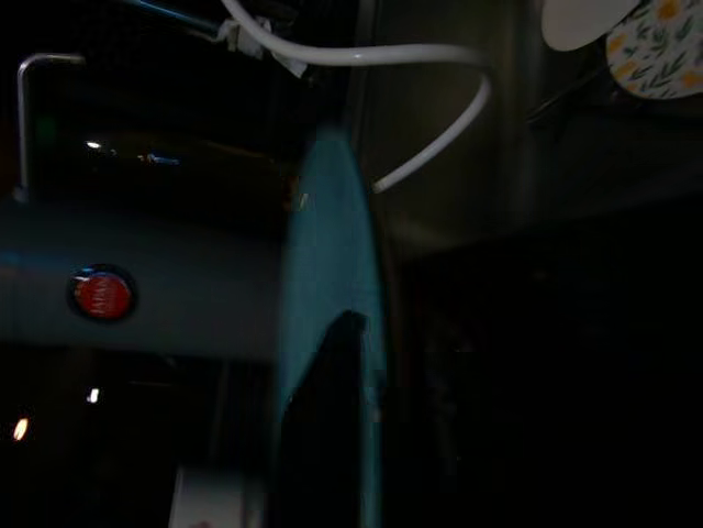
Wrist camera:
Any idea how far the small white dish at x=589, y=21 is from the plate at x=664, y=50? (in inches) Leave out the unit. 4
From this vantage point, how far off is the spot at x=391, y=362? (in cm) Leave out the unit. 8
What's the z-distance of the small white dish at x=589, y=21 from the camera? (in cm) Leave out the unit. 44
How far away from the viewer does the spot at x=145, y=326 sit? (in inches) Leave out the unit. 14
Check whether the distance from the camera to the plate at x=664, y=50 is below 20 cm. no
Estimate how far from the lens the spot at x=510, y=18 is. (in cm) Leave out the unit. 54
